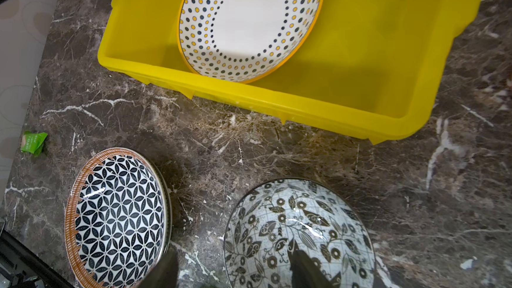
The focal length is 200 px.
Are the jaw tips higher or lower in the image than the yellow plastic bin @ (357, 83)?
lower
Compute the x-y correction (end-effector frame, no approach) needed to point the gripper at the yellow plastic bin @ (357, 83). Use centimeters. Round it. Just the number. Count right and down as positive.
[+15, -5]
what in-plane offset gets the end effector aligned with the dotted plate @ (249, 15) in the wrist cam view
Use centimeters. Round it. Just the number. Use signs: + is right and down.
[+2, -12]
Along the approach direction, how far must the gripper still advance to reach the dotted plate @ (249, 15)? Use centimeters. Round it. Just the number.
27
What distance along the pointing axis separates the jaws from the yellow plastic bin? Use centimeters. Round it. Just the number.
18
